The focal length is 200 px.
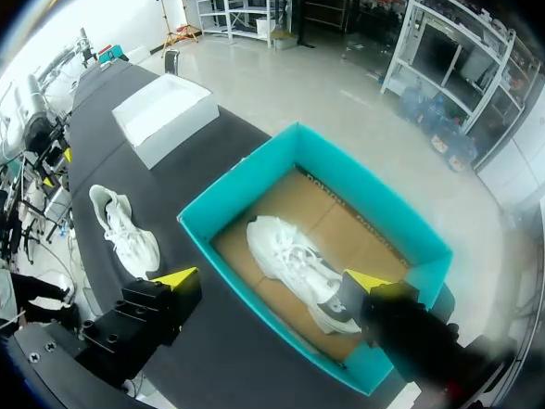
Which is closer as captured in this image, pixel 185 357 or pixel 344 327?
pixel 344 327

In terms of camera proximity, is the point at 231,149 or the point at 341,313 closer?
the point at 341,313

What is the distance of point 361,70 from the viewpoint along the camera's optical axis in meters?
2.204

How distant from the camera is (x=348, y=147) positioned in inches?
60.36

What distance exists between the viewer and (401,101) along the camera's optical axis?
163.6 cm

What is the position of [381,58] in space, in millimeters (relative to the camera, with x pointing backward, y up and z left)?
(-2412, 2652, -1991)

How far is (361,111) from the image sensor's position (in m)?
1.755

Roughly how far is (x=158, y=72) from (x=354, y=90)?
3.014 m

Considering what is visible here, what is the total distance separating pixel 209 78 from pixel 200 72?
0.327 metres

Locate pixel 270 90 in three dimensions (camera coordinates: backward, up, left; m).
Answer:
(-1.906, 1.259, 0.027)

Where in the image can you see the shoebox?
(225,206)

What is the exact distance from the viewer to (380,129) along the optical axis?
164.6 centimetres

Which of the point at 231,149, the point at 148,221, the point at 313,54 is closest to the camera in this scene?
the point at 148,221

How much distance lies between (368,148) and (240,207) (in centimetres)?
152.7

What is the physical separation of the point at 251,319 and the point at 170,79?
873 millimetres

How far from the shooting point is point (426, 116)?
1.518 meters

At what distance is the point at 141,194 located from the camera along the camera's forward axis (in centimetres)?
47.0

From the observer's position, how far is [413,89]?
144.6cm
